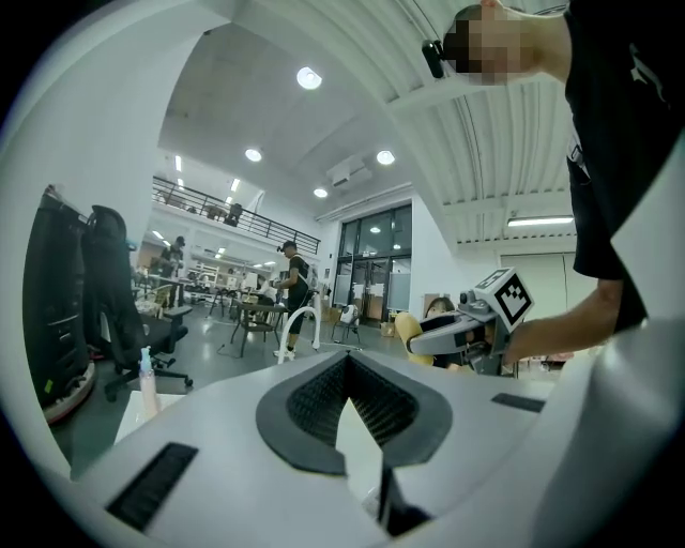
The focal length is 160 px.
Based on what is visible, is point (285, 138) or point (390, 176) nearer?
point (285, 138)

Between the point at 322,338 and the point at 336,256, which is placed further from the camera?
the point at 336,256

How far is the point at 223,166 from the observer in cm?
468.5

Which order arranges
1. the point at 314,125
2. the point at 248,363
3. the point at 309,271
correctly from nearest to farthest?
the point at 248,363
the point at 309,271
the point at 314,125

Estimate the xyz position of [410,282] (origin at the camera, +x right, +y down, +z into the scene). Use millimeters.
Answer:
(2070, 300, 4879)

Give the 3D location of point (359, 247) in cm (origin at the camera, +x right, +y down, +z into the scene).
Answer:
(59.5, -103.9, 666.7)

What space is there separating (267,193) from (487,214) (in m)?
7.384

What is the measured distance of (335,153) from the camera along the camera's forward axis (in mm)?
4791

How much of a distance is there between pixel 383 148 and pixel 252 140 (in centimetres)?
445.3

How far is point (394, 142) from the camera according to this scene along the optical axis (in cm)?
127.2

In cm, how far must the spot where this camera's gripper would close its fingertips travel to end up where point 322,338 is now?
347.2

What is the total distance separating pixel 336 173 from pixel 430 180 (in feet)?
14.447

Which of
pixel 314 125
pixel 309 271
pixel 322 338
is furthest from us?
pixel 314 125

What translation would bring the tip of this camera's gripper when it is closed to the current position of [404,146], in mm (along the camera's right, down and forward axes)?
(568, -1287, 1173)

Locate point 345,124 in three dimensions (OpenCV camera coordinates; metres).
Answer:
(0.009, -4.323, 3.735)

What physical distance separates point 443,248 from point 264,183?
6894 millimetres

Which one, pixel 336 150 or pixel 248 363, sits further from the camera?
pixel 336 150

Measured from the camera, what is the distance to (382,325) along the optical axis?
442.5cm

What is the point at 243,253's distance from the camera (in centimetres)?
555.0

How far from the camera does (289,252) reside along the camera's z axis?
7.801ft

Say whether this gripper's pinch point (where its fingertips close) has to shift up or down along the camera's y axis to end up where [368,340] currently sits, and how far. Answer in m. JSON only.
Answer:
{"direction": "down", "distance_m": 1.557}

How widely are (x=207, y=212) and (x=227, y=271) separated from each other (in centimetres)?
229.1

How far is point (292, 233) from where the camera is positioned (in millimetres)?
6745

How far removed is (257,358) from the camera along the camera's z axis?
1.748 meters

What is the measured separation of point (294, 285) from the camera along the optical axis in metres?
2.139

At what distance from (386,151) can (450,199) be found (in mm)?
2771

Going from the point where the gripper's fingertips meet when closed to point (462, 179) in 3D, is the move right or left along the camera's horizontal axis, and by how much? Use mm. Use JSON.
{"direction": "right", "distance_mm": 1598}
